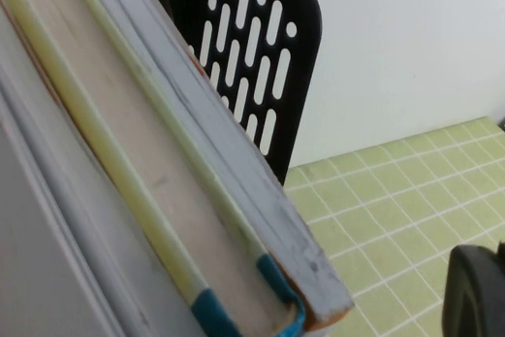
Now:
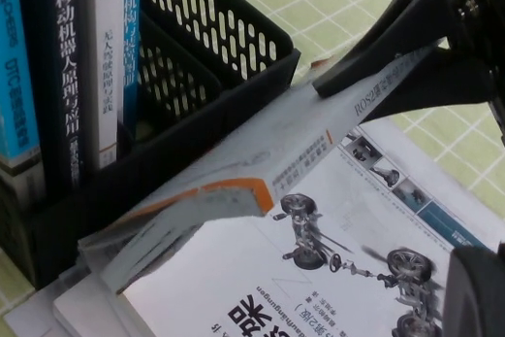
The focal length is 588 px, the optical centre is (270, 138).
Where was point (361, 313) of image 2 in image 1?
out of view
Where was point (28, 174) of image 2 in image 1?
out of view
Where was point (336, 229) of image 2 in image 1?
out of view
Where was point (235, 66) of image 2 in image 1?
out of view
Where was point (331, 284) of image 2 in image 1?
out of view
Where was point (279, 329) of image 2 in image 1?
out of view
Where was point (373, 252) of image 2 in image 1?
out of view
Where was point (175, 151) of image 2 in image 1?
out of view
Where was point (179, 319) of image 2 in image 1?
out of view
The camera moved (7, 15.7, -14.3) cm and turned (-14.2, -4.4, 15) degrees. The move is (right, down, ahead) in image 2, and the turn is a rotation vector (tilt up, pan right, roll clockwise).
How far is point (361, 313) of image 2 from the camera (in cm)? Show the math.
In image 1: out of view, so can't triangulate
Estimated depth ≈ 41.9 cm
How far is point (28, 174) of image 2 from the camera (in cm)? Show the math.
In image 1: out of view, so can't triangulate
Estimated depth ≈ 33.9 cm
